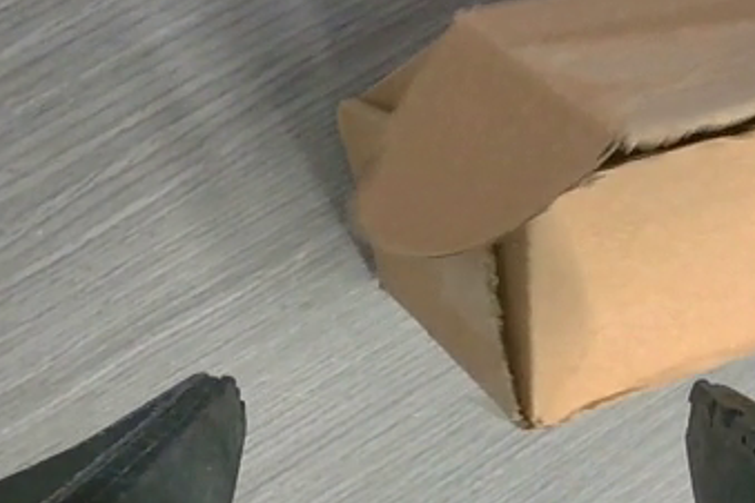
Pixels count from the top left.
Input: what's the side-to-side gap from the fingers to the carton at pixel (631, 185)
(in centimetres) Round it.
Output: Right: 3 cm.
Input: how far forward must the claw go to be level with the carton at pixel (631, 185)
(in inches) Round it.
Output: Approximately 2 in.
